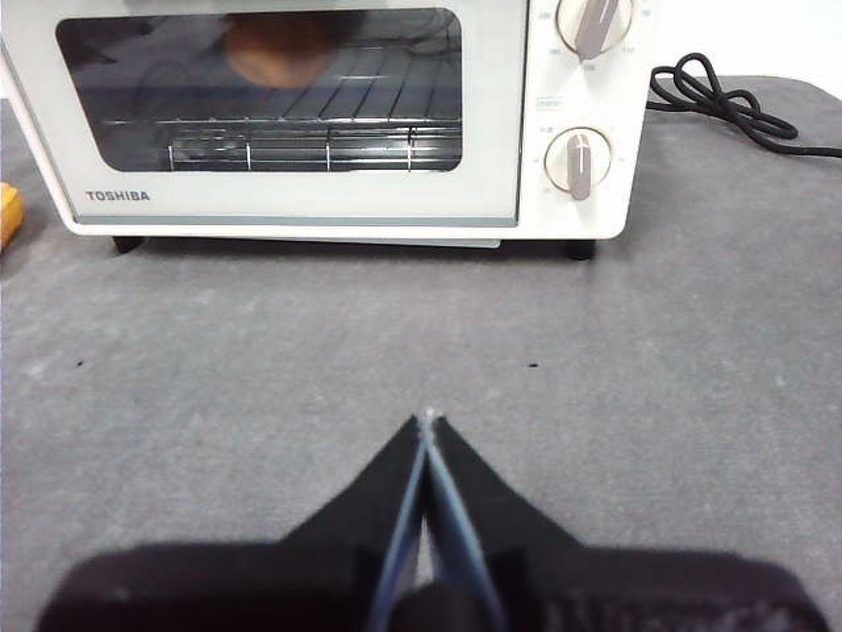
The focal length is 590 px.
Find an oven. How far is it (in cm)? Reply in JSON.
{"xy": [507, 119], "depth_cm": 32.9}
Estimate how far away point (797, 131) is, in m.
0.562
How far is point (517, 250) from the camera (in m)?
0.409
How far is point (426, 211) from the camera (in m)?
0.367
